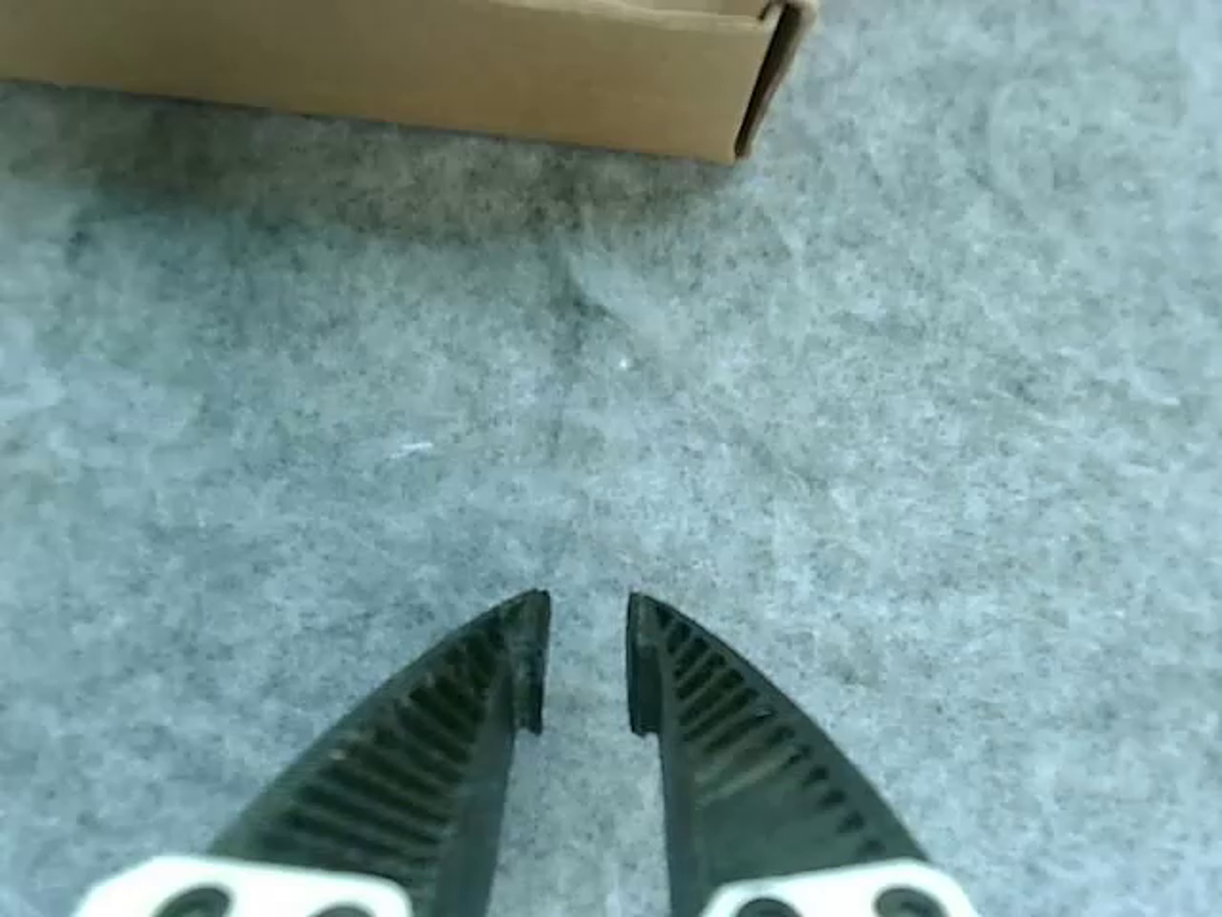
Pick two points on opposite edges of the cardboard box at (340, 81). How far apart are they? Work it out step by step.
True size ≈ 12.6 cm
Edges: (39, 81), (779, 81)
Apparent size = 779 − 39 = 740 px
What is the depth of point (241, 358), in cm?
14.4
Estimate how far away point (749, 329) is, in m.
0.149
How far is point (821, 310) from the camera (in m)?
0.150
